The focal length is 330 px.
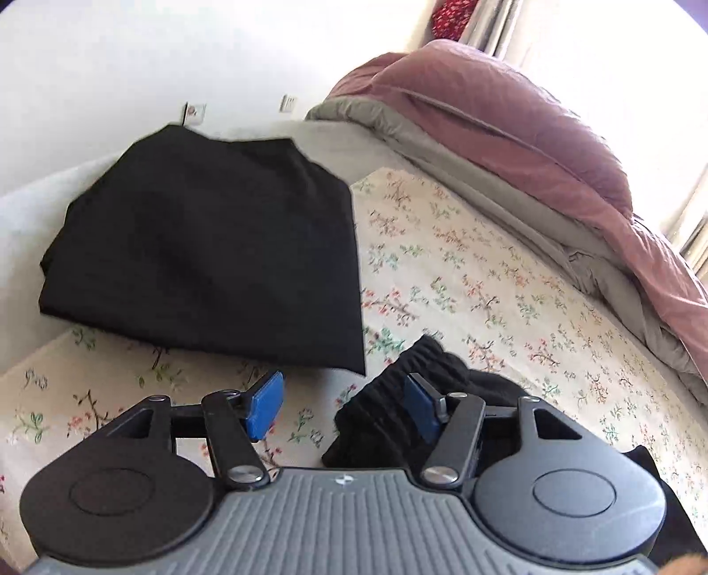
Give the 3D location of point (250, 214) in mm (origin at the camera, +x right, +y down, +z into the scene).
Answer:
(-85, -79, 284)

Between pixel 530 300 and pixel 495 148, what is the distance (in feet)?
1.167

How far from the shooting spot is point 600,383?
35.0 centimetres

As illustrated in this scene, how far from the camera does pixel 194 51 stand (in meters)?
0.755

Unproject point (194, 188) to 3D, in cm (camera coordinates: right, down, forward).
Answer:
(-13.8, -10.5, 26.9)

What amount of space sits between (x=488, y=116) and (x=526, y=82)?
0.166 m

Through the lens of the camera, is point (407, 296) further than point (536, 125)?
No

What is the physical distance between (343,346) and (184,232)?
0.150 metres

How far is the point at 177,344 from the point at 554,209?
65.6cm

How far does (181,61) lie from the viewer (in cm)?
74.9

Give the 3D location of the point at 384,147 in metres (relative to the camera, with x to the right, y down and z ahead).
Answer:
(0.087, -0.334, 0.656)

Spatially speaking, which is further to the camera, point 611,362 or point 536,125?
point 536,125

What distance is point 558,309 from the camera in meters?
0.434

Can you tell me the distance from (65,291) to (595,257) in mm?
773

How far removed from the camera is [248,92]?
106.6 centimetres

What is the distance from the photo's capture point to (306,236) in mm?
300

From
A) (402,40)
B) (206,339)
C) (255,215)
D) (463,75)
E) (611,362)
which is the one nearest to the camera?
(206,339)

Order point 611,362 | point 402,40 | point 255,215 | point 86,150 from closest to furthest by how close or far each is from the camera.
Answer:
point 255,215 → point 611,362 → point 86,150 → point 402,40

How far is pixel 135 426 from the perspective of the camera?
0.242 ft

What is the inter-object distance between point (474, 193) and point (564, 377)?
0.406 metres

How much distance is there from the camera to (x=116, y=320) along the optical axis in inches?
6.58

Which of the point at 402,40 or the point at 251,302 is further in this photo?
the point at 402,40

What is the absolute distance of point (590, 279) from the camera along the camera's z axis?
0.519 metres
